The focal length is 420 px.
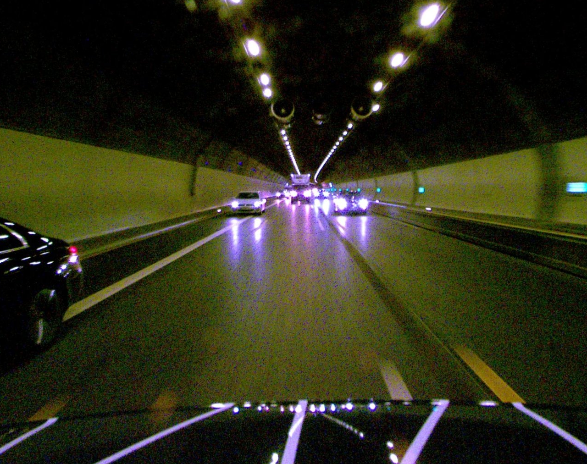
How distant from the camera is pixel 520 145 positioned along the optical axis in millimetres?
17699

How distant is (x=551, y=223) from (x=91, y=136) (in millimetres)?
16332

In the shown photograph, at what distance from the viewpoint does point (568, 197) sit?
15.1 m

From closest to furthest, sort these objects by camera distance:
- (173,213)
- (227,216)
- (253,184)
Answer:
1. (173,213)
2. (227,216)
3. (253,184)

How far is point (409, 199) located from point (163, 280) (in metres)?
32.6

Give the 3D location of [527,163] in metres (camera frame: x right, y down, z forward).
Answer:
(10.17, -2.99, 17.68)

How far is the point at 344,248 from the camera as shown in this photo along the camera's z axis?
11215mm

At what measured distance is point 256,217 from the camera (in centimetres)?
2397

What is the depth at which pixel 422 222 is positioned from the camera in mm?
15458

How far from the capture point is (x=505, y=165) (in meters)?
19.6

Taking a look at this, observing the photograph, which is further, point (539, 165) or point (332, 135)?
point (332, 135)

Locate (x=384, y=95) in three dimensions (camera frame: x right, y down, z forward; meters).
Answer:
(5.68, -8.54, 25.29)

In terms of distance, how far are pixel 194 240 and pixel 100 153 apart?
14.3 feet

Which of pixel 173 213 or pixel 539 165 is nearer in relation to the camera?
pixel 539 165

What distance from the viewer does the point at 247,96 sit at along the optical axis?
23.4m

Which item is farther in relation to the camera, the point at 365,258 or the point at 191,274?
the point at 365,258

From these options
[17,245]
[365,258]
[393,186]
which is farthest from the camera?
[393,186]

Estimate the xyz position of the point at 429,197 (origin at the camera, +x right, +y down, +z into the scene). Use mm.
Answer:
(10614, -2737, 32042)

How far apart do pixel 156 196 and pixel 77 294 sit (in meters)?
15.7

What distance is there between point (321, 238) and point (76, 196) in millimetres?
7767

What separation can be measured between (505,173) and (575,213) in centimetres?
569

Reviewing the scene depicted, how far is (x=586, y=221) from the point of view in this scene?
45.7ft

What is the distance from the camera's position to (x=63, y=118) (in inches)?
446
